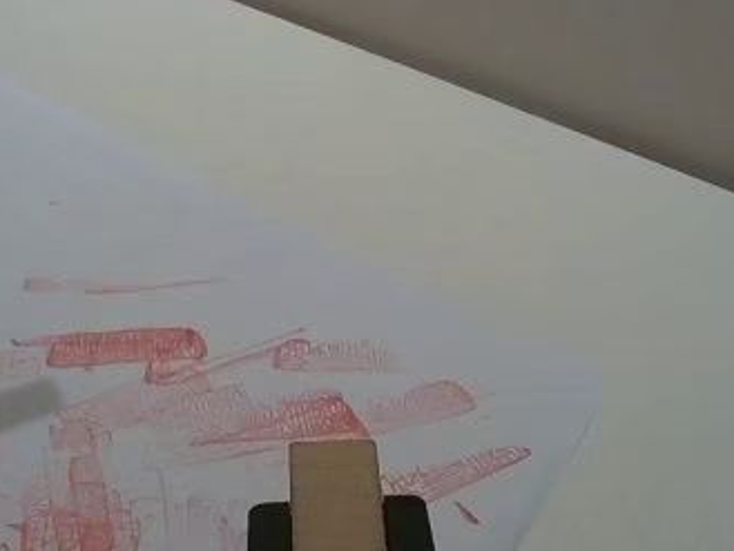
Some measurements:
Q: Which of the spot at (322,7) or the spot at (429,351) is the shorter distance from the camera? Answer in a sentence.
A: Of the spot at (322,7) and the spot at (429,351), the camera is closer to the spot at (429,351).
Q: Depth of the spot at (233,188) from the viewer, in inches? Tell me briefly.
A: The spot at (233,188) sits 11.8 inches from the camera.
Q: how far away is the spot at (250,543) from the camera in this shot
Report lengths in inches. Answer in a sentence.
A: The estimated depth of the spot at (250,543) from the camera is 6.2 inches.
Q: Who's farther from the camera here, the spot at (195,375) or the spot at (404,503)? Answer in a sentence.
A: Between the spot at (195,375) and the spot at (404,503), the object deeper in the scene is the spot at (195,375).
